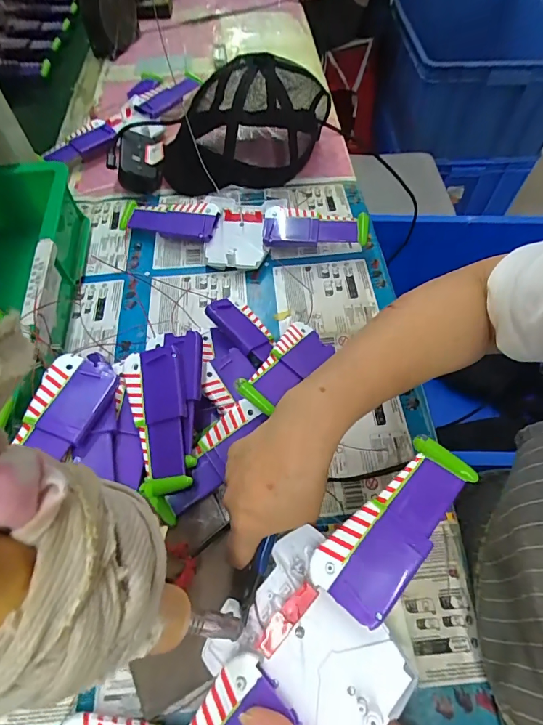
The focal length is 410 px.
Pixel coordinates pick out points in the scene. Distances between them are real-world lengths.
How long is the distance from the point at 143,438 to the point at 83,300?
211mm

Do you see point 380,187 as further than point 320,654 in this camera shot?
Yes

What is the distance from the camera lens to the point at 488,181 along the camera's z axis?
1.356 m

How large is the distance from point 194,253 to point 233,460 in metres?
0.286

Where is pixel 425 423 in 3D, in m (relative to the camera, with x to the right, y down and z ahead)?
(0.148, 0.058, 0.390)

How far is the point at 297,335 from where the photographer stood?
407 millimetres

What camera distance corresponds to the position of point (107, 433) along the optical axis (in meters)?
0.325

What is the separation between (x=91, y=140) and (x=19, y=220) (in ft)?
0.560

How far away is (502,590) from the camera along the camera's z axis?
0.874 ft

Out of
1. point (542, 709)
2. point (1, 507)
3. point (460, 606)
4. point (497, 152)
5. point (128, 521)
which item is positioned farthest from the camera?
point (497, 152)

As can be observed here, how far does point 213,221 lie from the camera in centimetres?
48.3

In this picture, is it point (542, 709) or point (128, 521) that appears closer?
point (128, 521)

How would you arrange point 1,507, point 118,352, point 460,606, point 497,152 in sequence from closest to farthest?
point 1,507, point 460,606, point 118,352, point 497,152

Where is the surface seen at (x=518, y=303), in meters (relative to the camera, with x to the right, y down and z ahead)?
(0.170, -0.041, 0.280)

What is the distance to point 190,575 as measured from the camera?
28.2 centimetres

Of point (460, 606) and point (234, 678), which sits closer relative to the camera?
point (234, 678)

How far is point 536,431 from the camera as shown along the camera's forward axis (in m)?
0.263

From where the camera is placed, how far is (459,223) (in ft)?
2.534

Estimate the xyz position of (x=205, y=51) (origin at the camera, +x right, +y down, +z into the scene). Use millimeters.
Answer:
(-116, -551, 722)

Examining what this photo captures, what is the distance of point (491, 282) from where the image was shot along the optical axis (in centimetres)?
30.2

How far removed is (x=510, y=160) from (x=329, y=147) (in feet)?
3.331

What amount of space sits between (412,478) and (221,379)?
0.607 ft

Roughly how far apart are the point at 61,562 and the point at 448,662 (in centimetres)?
32.1
